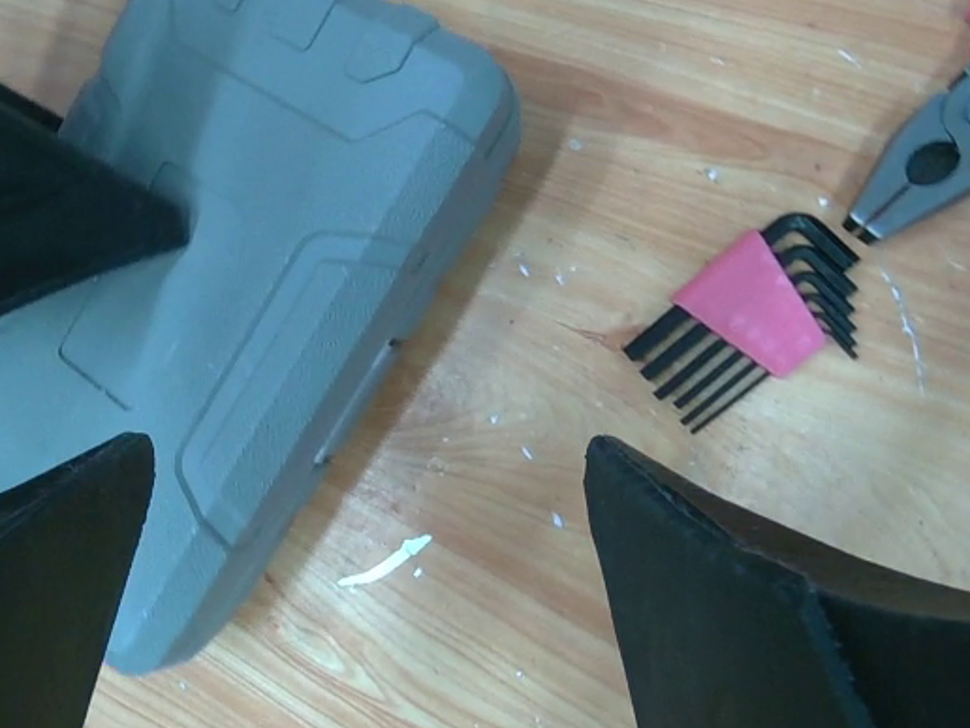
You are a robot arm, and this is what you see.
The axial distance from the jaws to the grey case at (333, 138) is 8.3 cm.
